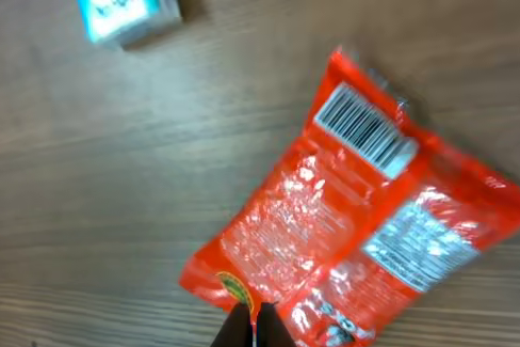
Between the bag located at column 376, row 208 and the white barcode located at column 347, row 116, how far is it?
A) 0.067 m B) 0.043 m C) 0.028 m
B
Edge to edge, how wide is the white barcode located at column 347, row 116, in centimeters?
1.9 cm
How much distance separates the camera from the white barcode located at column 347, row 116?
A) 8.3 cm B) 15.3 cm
B
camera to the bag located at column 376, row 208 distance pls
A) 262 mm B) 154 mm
B
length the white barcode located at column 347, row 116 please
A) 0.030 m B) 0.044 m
B
